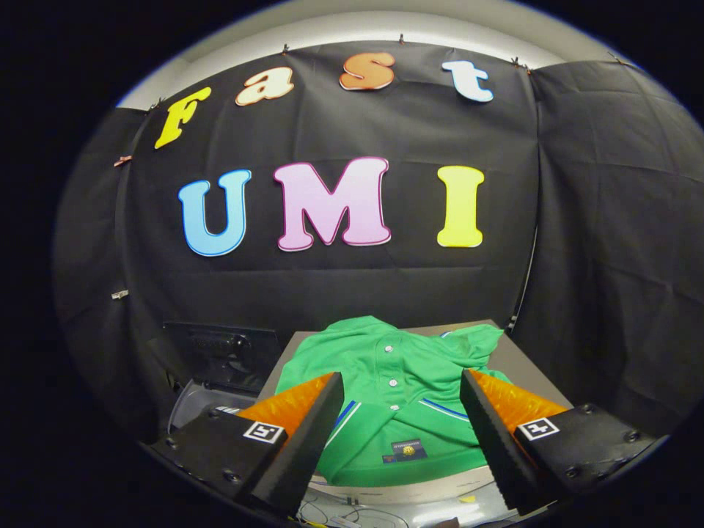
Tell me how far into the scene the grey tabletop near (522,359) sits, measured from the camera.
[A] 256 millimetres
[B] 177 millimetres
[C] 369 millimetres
A
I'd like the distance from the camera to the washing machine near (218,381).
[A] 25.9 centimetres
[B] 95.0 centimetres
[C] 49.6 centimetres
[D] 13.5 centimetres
C
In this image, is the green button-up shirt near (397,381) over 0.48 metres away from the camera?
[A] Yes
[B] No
B
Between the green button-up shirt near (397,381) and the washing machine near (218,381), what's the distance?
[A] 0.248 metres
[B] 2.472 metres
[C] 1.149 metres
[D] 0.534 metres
D
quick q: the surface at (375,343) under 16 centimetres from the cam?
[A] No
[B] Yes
A
